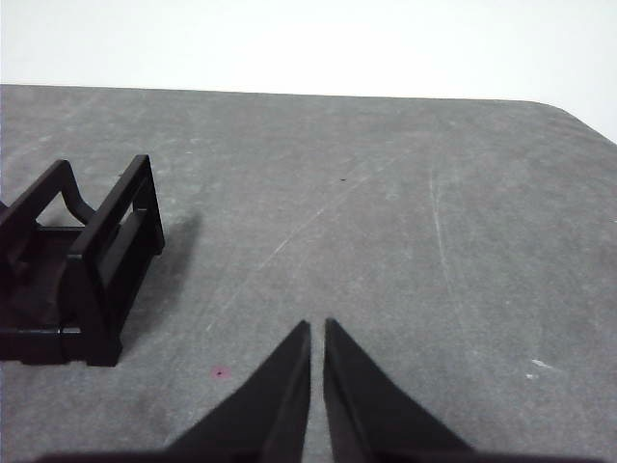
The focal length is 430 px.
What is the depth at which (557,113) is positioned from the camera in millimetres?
683

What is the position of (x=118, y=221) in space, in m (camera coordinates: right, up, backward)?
(-0.114, 0.005, -0.252)

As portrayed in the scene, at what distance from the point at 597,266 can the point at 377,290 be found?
0.611ft

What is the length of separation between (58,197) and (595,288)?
0.46m

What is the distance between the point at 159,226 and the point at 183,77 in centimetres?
42.3

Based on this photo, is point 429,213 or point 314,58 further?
point 314,58

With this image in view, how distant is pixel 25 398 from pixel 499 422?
0.25 metres

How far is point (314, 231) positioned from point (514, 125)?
40.7 centimetres

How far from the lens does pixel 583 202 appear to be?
441mm

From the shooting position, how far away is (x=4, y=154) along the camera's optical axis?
0.46 meters

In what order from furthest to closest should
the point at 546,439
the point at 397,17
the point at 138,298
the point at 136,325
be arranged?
the point at 397,17 > the point at 138,298 > the point at 136,325 > the point at 546,439

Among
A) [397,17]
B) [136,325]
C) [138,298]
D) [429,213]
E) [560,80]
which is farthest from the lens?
[560,80]

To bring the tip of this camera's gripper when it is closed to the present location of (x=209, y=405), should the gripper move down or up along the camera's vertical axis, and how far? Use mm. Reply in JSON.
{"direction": "down", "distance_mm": 63}

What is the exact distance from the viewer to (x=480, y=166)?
50.0 centimetres

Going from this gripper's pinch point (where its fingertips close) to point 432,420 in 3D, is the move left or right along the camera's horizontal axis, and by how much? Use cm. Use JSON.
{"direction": "right", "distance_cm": 1.8}

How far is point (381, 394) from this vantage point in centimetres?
8.1

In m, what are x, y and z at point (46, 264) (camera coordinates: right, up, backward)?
(-0.190, -0.024, -0.308)

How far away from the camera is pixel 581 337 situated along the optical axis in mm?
286

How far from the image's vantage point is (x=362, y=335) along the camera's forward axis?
0.28 metres

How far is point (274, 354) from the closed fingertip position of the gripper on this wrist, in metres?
0.03

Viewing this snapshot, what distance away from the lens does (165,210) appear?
387 mm

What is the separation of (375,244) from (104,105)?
45.5 centimetres

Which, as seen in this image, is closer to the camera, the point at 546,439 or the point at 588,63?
the point at 546,439

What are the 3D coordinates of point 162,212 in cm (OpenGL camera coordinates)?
(-13.5, 1.5, -38.4)

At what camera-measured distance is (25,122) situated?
1.759 feet

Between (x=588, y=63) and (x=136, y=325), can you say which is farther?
(x=588, y=63)

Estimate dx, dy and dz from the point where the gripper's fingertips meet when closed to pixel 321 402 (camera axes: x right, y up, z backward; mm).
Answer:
(2, -64, -112)
